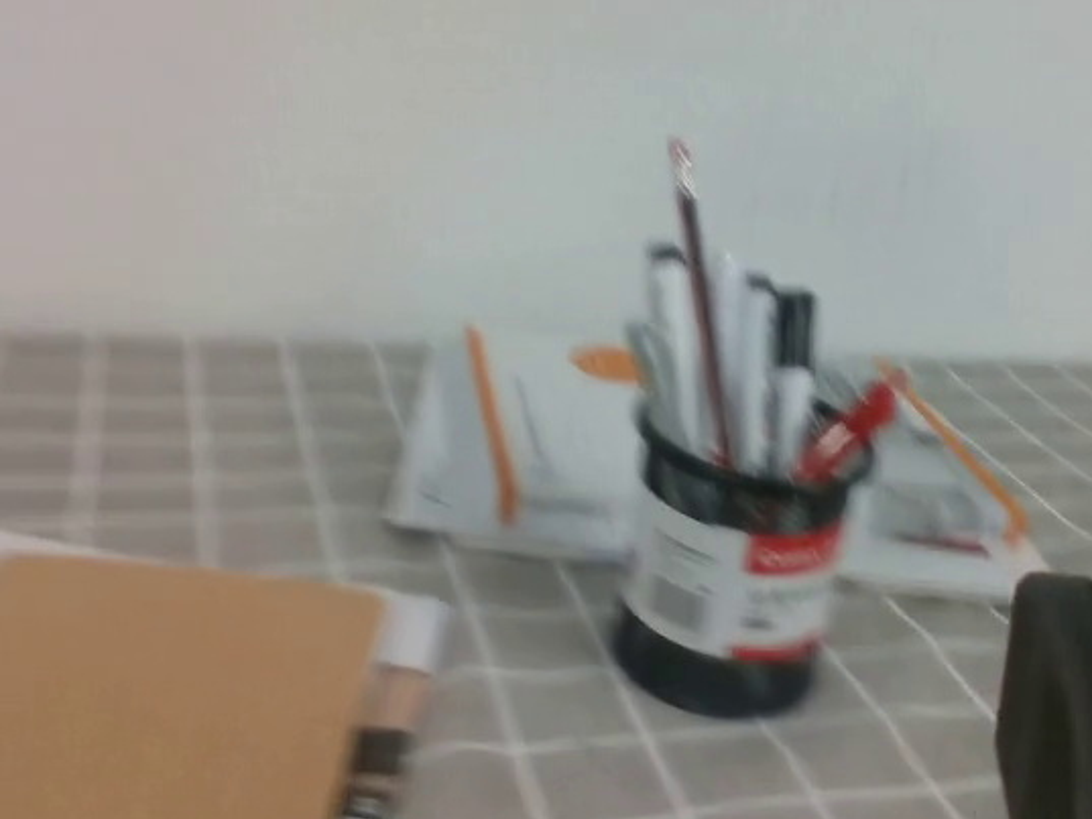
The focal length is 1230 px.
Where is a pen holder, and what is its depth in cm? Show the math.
Position in the image: (724, 610)
Endpoints: (634, 553), (832, 589)
Size in the image = √((832 − 634)² + (589 − 553)²) = 201 px
Actual size ≈ 7.3 cm
Depth = focal length × actual size / size in the image = 1230 × 7.3 / 201 = 44.7 cm
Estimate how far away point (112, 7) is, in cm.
60.7
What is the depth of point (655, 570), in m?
0.440
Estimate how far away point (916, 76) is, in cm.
74.9
